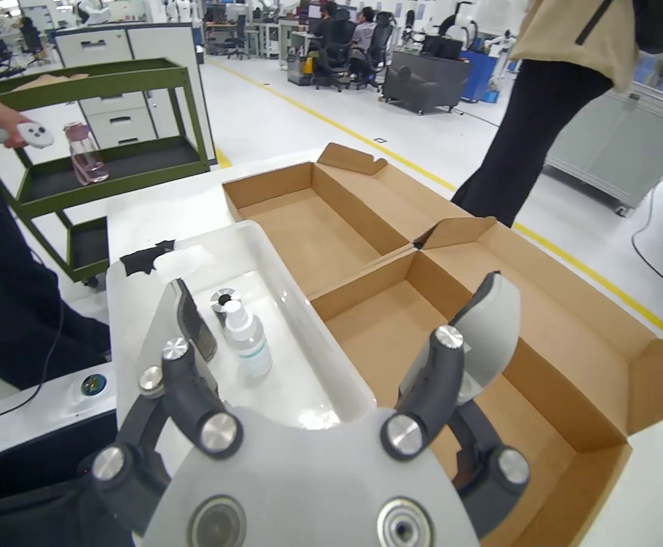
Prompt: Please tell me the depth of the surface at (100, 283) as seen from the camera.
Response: About 108.8 centimetres.

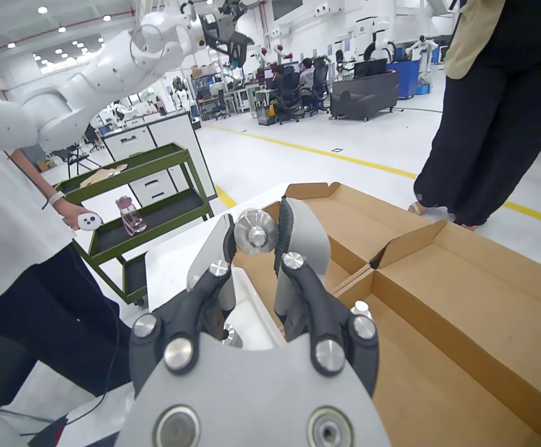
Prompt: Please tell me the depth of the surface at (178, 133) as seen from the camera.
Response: About 176.8 centimetres.

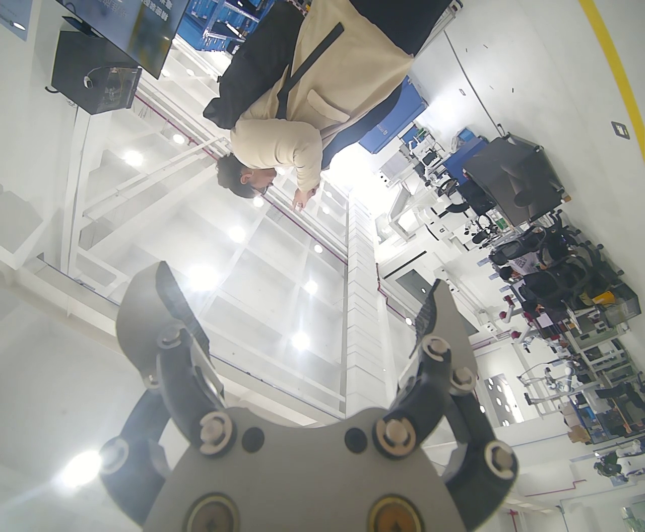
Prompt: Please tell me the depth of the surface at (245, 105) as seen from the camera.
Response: About 83.3 centimetres.

